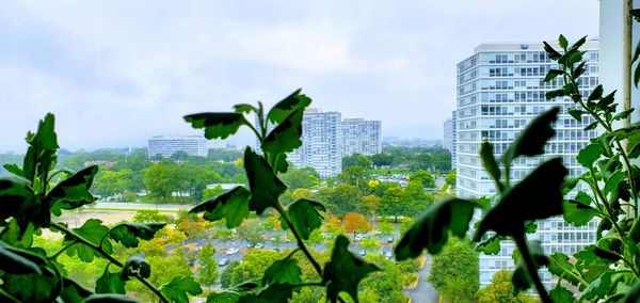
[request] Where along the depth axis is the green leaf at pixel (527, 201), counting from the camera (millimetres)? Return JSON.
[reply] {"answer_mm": 327}
